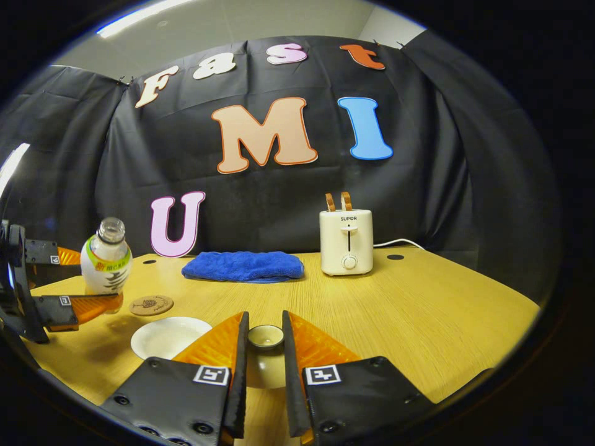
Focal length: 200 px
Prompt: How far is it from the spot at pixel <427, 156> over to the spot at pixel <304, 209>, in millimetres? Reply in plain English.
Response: A string stretched from the spot at pixel <427, 156> to the spot at pixel <304, 209> would measure 568 millimetres.

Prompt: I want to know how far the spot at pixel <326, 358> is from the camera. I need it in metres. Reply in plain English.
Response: The spot at pixel <326, 358> has a depth from the camera of 0.081 metres.

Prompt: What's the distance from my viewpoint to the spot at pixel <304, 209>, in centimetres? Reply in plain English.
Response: From where the picture was taken, the spot at pixel <304, 209> is about 73.8 centimetres away.

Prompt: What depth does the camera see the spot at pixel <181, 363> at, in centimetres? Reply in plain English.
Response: The z-distance from the camera to the spot at pixel <181, 363> is 5.6 centimetres.

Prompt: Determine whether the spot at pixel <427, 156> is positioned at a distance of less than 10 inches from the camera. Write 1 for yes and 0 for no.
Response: 0

